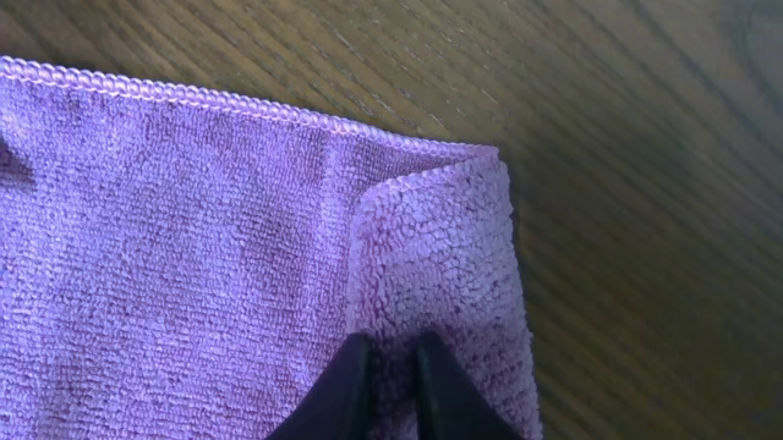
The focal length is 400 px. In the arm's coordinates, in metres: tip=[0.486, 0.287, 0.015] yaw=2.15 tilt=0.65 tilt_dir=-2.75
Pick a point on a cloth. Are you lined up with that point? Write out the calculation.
Cloth: at (235, 227)
Where the gripper would land if lowered straight down: (387, 363)
Offset right in the picture ≈ -0.042 m
Offset up in the picture ≈ 0.035 m
Picture right, in the arm's axes = (cos(yaw), sin(yaw)) = (cos(2.15), sin(2.15)) = (-0.547, 0.837)
Picture up, in the arm's axes = (-sin(yaw), cos(yaw)) = (-0.837, -0.547)
Move = offset right × picture right + offset up × picture up = -0.042 × (-0.547, 0.837) + 0.035 × (-0.837, -0.547) = (-0.006, -0.054) m
New position = tip + move = (0.486, 0.287) + (-0.006, -0.054) = (0.480, 0.233) m
Length of the move = √((-0.006)² + (-0.054)²) = 0.054 m
Lined up (within 0.02 m)? 0.054 ≥ 0.02, so no
